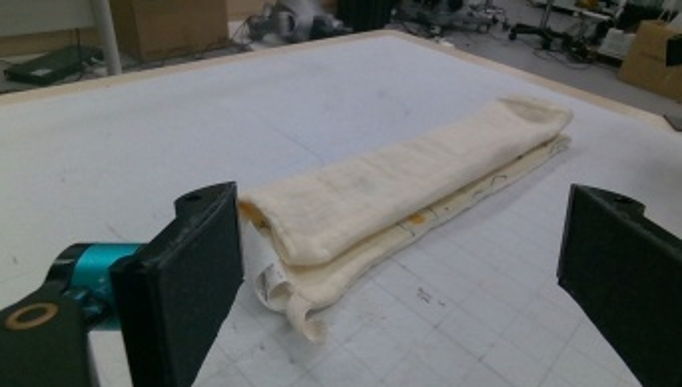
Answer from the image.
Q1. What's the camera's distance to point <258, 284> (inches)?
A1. Approximately 8 in.

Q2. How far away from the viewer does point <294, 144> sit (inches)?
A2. Approximately 13 in.

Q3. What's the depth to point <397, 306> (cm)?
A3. Approximately 21 cm.

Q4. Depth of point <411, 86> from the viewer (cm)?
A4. Approximately 46 cm.

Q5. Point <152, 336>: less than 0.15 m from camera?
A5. Yes.

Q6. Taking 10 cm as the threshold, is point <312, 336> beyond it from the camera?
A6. Yes.

